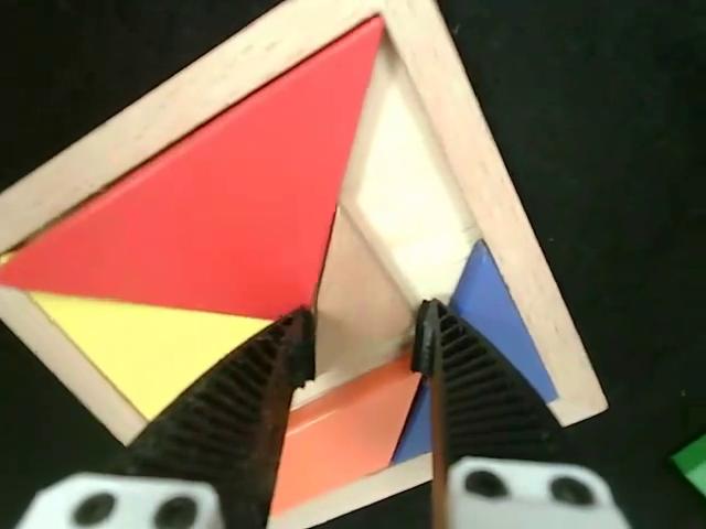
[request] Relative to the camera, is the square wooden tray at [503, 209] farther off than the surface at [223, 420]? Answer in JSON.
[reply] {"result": true}
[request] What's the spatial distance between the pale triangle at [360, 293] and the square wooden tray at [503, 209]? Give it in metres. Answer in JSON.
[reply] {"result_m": 0.04}
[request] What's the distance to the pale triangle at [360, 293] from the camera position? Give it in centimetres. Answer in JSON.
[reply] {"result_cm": 13}
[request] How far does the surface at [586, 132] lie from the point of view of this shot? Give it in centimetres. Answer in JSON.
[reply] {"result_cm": 11}
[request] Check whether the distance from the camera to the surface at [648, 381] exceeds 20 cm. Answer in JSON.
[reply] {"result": false}
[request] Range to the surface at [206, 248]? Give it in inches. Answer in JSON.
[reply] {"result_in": 5}
